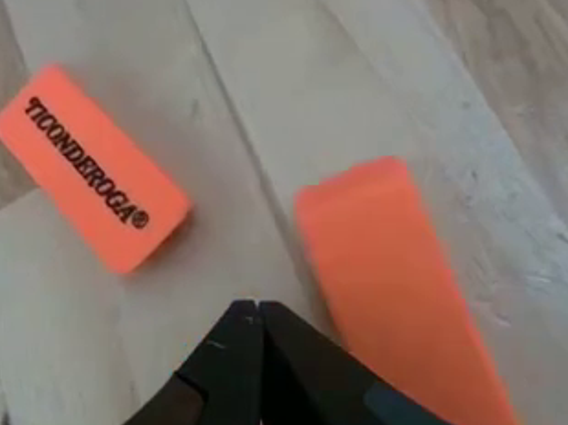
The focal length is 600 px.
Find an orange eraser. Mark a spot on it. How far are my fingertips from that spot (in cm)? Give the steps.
Where the fingertips would meet: at (261, 327), depth ≈ 10.9 cm
Orange eraser: at (118, 196), depth ≈ 12.2 cm
Ahead = object depth - fingertip depth = 12.2 - 10.9 = 1.3 cm
Right of the fingertips ≈ -2.8 cm
Down from the fingertips ≈ -2.4 cm
Distance = √(ahead² + right² + down²) = √(1.3² + (-2.8)² + (-2.4)²) = 3.9 cm
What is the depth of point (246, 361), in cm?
8.0
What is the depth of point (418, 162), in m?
0.114
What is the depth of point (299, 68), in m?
0.126
